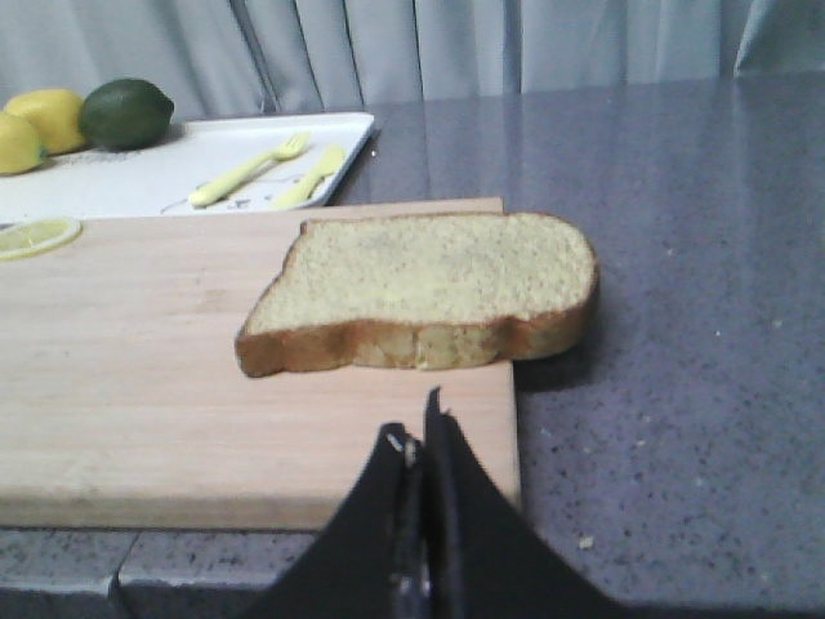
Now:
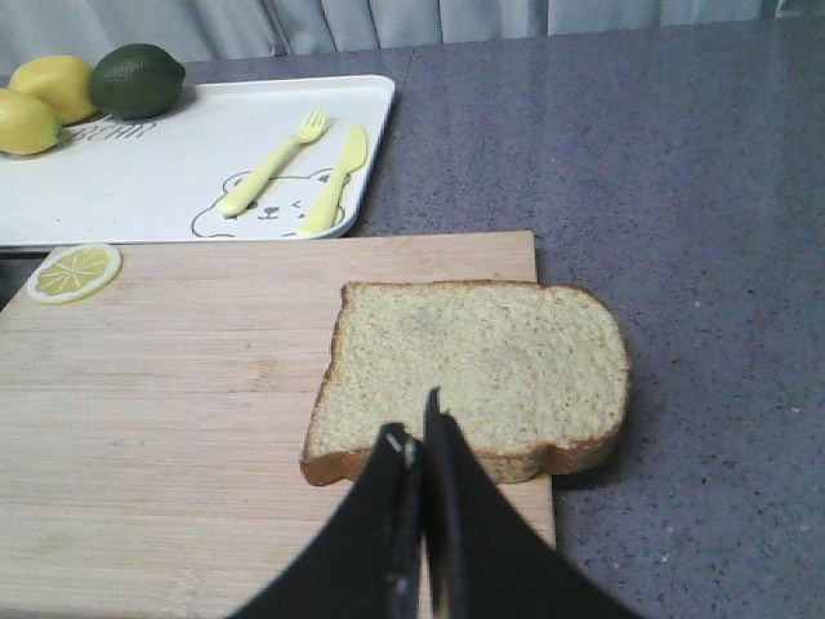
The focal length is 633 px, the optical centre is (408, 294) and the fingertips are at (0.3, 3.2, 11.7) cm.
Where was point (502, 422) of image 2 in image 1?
[458, 302]
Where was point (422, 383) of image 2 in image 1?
[375, 280]
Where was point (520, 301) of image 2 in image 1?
[484, 224]
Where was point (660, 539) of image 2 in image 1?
[636, 428]
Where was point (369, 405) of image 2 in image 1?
[317, 297]
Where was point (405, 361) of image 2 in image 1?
[360, 267]
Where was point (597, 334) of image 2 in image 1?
[563, 243]
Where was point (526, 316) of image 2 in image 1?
[489, 233]
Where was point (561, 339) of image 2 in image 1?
[525, 247]
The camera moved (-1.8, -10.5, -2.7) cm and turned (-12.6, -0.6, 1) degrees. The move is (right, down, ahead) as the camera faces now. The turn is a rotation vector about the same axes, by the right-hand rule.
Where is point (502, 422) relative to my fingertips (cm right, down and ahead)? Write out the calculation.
In image 1: (458, 302)
Lens distortion: small
Corrected for the turn = (458, 302) rotated by (12.6, 0.6, -1) degrees = (465, 160)
Shift in y = 160 - 422 = -262 px
Pixels from centre = 160 - 294 = -134 px
Depth = (focal length × move down - pixels from centre × move ahead) / shift = (633 × (-10.5) - (-134) × (-2.7)) / (-262) = (-6646.5 - 361.8) / (-262) = -7008.3 / (-262) = 26.7 cm
Right of the camera = (x - centre x) × depth / focal length = (502 - 408) × 26.7 / 633 = 4.0 cm
Down from the camera = (y - centre y) × depth / focal length = (422 - 294) × 26.7 / 633 = 5.4 cm
From the fingertips = (right, down, depth) - fingertips = (4.0, 5.4, 26.7) - (0.3, 3.2, 11.7) = (3.7, 2.2, 15.0) cm
Between the fingers? no
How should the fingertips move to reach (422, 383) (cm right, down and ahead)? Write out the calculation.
In image 1: (375, 280)
Lens distortion: small
Corrected for the turn = (375, 280) rotated by (12.6, 0.6, -1) degrees = (379, 138)
Shift in y = 138 - 383 = -245 px
Pixels from centre = 138 - 294 = -156 px
Depth = (focal length × move down - pixels from centre × move ahead) / shift = (633 × (-10.5) - (-156) × (-2.7)) / (-245) = (-6646.5 - 421.2) / (-245) = -7067.7 / (-245) = 28.8 cm
Right of the camera = (x - centre x) × depth / focal length = (422 - 408) × 28.8 / 633 = 0.6 cm
Down from the camera = (y - centre y) × depth / focal length = (383 - 294) × 28.8 / 633 = 4.0 cm
From the fingertips = (right, down, depth) - fingertips = (0.6, 4.0, 28.8) - (0.3, 3.2, 11.7) = (0.3, 0.8, 17.1) cm
Between the fingers? no
